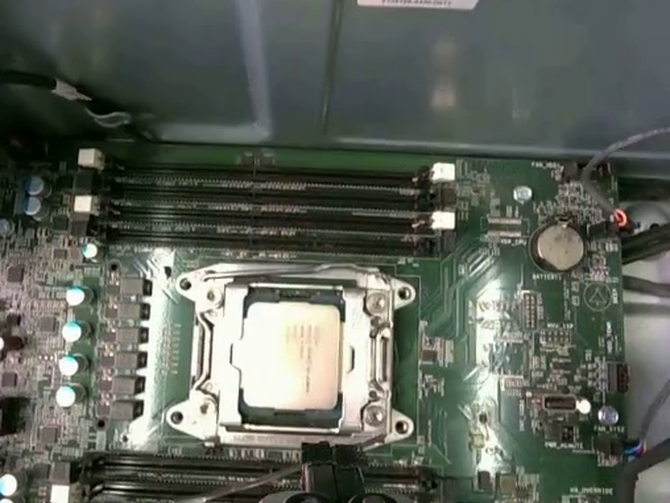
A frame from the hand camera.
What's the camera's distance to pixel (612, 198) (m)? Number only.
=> 0.242
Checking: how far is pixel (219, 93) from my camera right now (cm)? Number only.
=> 19.4
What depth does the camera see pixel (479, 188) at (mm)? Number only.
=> 238
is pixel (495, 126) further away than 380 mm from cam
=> No.
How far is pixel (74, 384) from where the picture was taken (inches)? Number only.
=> 8.2
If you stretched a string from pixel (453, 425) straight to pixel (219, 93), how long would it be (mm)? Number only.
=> 164
